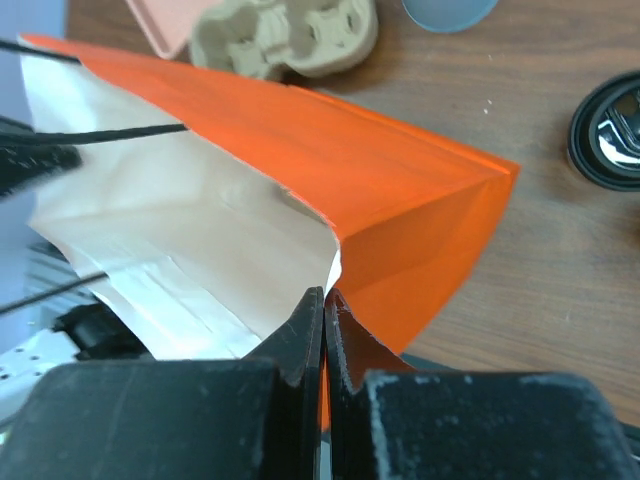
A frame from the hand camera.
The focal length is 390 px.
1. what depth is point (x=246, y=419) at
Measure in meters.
About 0.031 m from the camera.
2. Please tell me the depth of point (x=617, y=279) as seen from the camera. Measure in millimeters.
It's about 383 mm away.
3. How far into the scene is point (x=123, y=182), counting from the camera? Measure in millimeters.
It's about 266 mm away.
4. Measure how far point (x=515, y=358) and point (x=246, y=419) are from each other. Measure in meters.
0.458 m
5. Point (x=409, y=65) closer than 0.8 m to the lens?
yes
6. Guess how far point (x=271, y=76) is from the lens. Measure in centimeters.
Around 43.2 cm.
